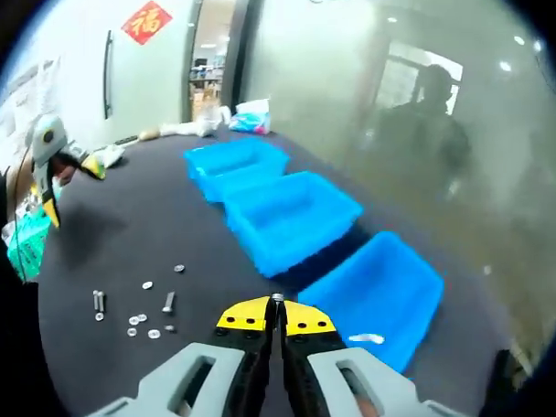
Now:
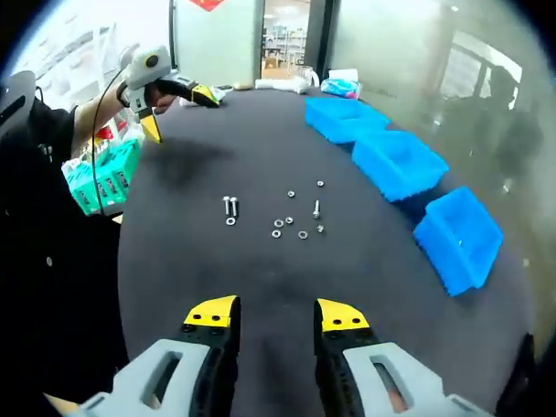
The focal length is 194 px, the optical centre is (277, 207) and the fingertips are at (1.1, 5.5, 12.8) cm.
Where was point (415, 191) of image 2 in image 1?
[306, 255]
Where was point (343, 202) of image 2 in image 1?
[208, 286]
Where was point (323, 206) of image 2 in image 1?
[180, 297]
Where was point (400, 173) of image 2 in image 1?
[266, 248]
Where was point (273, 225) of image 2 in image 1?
[129, 323]
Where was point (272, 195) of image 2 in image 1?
[134, 285]
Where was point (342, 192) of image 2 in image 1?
[210, 272]
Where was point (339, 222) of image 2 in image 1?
[196, 315]
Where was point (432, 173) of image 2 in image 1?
[335, 224]
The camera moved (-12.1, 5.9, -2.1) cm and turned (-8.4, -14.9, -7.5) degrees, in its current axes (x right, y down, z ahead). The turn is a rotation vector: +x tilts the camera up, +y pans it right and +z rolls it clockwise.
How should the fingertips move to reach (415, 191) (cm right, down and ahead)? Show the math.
Match in image 1: (306, 255)
Lens distortion: too large to triangulate
Depth by eye ~ 24.6 cm
Right of the camera ~ 21.5 cm
Down from the camera ~ -2.5 cm
From the fingertips = (right, down, depth) - fingertips = (21.5, -2.5, 24.6) - (1.1, 5.5, 12.8) = (20.4, -8.0, 11.8) cm
Is that point where the fingertips would close? no
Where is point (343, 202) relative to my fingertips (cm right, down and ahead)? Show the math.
Match in image 1: (208, 286)
Lens distortion: too large to triangulate
Depth by eye ~ 23.5 cm
Right of the camera ~ 8.3 cm
Down from the camera ~ -0.7 cm
From the fingertips = (right, down, depth) - fingertips = (8.3, -0.7, 23.5) - (1.1, 5.5, 12.8) = (7.2, -6.2, 10.7) cm
Is that point where the fingertips would close? no
